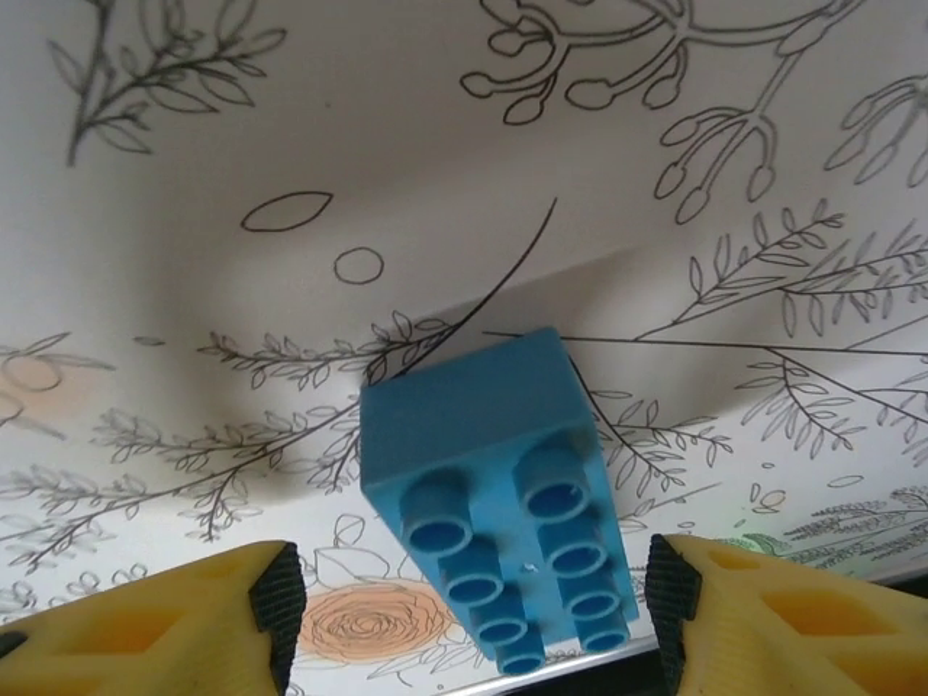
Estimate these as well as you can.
1. Report the depth value at the blue brick. Roughly is fine. Say it as you would aloud.
eight centimetres
2. 5 centimetres of clearance, enough for the blue brick? Yes or no?
yes
